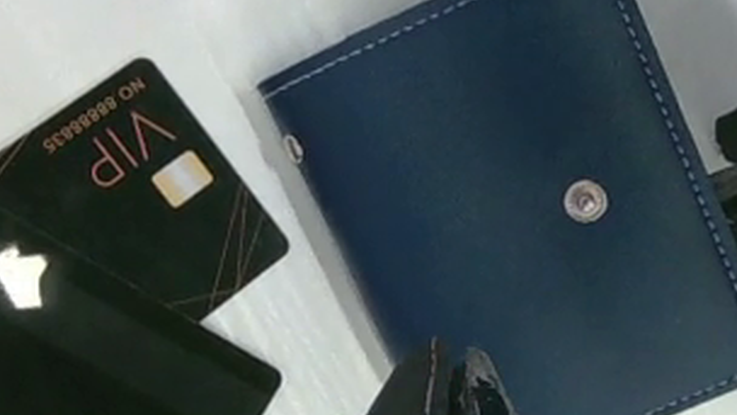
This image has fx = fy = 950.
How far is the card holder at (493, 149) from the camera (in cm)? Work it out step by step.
Actual span ≈ 7.7 cm
Edge pixels: (358, 287), (693, 143)
Span in the image = √((693 − 358)² + (287 − 143)²) = 365 px
Depth = focal length × actual span / span in the image = 950 × 7.7 / 365 = 20.0 cm
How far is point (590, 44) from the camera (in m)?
0.194
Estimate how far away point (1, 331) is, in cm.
19.7
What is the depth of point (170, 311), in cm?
20.8
